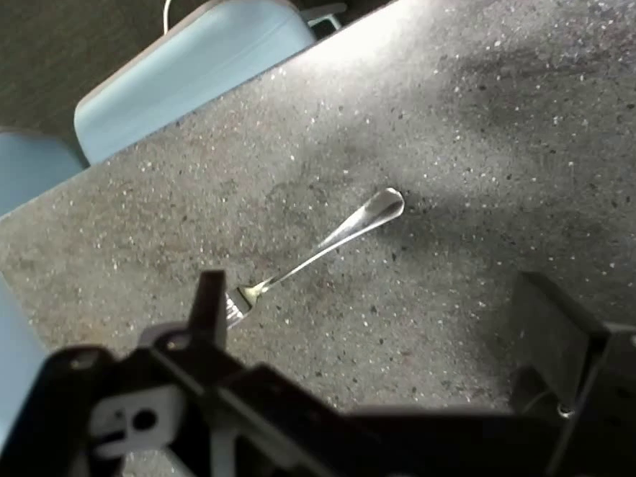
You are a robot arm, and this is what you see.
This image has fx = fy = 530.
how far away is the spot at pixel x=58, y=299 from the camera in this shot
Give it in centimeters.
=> around 44.9 centimeters
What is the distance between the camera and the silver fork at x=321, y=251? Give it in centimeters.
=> around 39.3 centimeters
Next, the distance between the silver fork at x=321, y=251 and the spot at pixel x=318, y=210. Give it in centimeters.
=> around 3.2 centimeters
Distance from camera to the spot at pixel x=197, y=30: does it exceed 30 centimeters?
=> yes
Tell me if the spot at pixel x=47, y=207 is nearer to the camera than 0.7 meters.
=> yes
